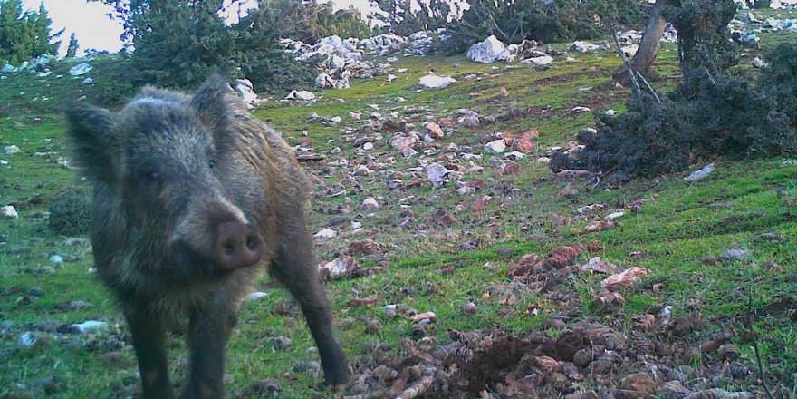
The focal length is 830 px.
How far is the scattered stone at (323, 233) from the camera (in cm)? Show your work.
Endpoints: (313, 235), (337, 233)
Physical size ≈ 24.9 cm
Size in the image = √((337 - 313)² + (235 - 233)²) = 24 px
Depth = focal length × physical size / size in the image = 830 × 24.9 / 24 = 861.1 cm
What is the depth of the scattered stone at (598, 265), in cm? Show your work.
Endpoints: (582, 265), (619, 270)
Physical size ≈ 26.1 cm
Size in the image = √((619 - 582)² + (270 - 265)²) = 37 px
Depth = focal length × physical size / size in the image = 830 × 26.1 / 37 = 585.5 cm
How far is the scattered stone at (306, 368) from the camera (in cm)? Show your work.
Endpoints: (293, 364), (320, 372)
Physical size ≈ 16.3 cm
Size in the image = √((320 - 293)² + (372 - 364)²) = 28 px
Depth = focal length × physical size / size in the image = 830 × 16.3 / 28 = 483.2 cm
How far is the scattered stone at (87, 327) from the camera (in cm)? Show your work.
Endpoints: (74, 329), (107, 322)
Physical size ≈ 22.4 cm
Size in the image = √((107 - 74)² + (329 - 322)²) = 34 px
Depth = focal length × physical size / size in the image = 830 × 22.4 / 34 = 546.8 cm
